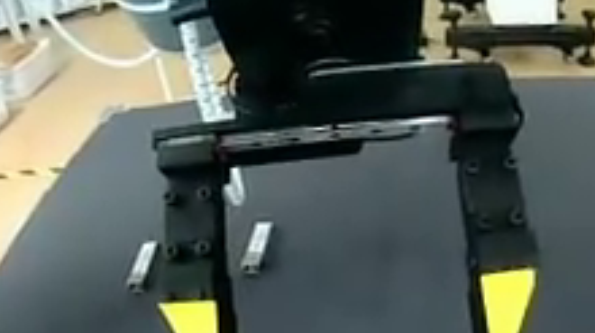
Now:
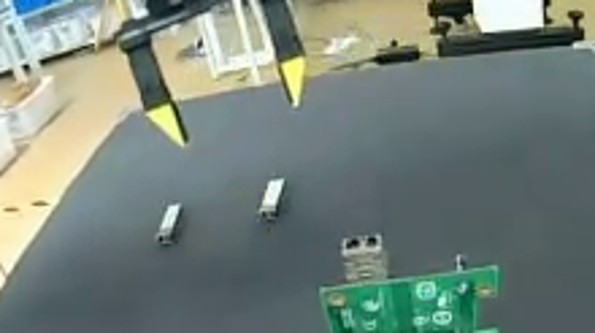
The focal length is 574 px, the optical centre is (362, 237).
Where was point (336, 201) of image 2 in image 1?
[329, 257]
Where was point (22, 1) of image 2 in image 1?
out of view
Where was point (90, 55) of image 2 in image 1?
[91, 16]
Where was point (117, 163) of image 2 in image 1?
[94, 176]
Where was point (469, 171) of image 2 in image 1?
hidden
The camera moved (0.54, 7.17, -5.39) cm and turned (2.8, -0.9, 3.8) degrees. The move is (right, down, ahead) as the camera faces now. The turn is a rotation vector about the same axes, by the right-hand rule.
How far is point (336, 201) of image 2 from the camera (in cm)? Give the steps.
Match in image 1: (329, 257)
Lens distortion: small
With the camera's turn undone = (329, 257) rotated by (-2.8, 0.9, -3.8) degrees = (340, 287)
Shift in y = 287 - 201 = 86 px
Pixels from centre = 287 - 237 = 50 px
Depth = (focal length * move down - pixels from centre * move ahead) / shift = (574 * 7.17 - 50 * (-5.39)) / 86 = (4115.58 - (-269.5)) / 86 = 4385.08 / 86 = 51.0 cm
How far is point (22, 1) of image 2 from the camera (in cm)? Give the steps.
Match in image 1: out of view, so can't triangulate
Depth: about 367.6 cm
